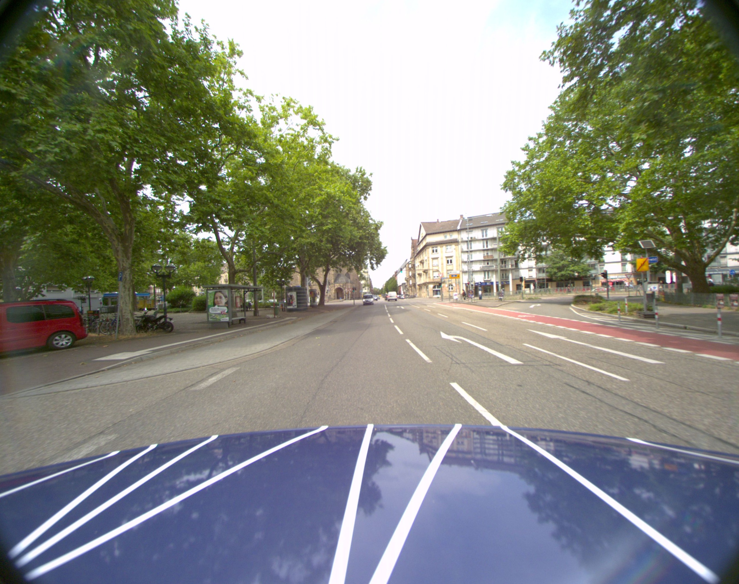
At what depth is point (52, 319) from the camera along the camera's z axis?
29.8ft

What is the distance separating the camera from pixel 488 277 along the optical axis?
6855 cm

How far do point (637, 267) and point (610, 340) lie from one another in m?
7.35

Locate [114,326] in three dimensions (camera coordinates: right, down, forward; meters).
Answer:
(-13.08, 1.62, 13.23)

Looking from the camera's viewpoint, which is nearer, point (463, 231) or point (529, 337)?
point (529, 337)

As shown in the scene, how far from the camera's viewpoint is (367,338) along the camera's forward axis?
10224 mm

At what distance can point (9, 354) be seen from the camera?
26.7 ft

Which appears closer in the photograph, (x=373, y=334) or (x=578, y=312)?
(x=373, y=334)

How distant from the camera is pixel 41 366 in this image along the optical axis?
7.20m

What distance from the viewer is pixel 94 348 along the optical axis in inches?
386

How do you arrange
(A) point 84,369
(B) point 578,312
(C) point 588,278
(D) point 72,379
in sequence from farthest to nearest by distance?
1. (C) point 588,278
2. (B) point 578,312
3. (A) point 84,369
4. (D) point 72,379

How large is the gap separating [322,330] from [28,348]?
1042 centimetres

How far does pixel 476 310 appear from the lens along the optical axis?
21435 millimetres

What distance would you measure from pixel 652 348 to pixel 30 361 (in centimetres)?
1834

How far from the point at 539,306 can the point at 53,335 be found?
29031 millimetres

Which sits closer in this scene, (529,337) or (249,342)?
(529,337)

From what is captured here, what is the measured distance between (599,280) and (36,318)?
84.0 meters

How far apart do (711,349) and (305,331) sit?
14326mm

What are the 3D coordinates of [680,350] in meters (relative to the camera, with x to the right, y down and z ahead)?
(8.08, 1.45, 6.77)

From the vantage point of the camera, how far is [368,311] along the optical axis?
27.9 metres

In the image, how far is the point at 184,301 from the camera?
38.0 metres

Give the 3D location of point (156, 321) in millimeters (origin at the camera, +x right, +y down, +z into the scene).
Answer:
(-11054, 1383, 13389)

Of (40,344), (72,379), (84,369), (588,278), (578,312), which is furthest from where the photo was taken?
(588,278)
